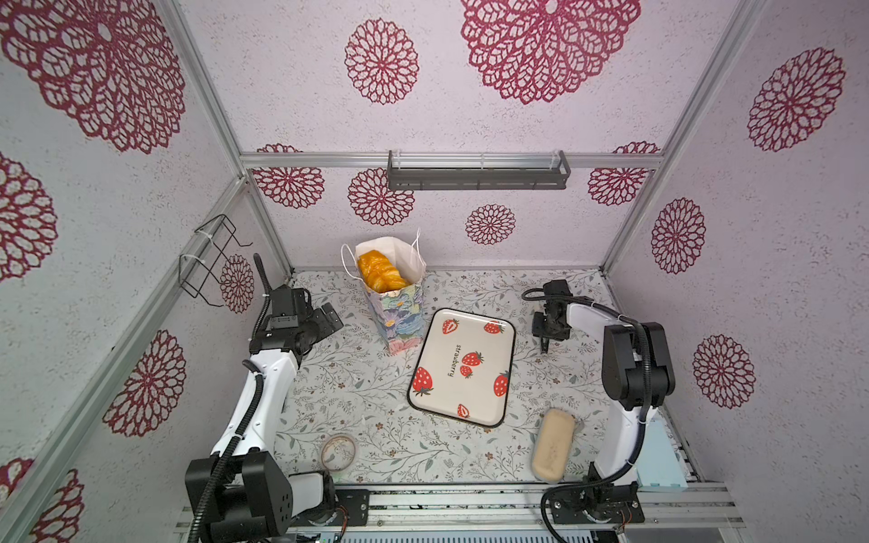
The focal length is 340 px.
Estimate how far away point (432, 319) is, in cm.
108.2
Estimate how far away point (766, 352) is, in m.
0.694
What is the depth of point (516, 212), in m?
1.112
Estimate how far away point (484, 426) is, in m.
0.866
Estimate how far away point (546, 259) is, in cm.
127.8
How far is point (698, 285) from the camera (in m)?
0.867
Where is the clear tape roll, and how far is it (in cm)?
(340, 450), 84.3 cm
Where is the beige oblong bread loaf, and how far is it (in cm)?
(555, 432), 83.8 cm
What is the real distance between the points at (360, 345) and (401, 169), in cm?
53.1
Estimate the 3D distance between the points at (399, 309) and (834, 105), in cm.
90.1
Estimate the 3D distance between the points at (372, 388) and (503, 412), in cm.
36.3
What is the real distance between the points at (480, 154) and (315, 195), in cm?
51.8
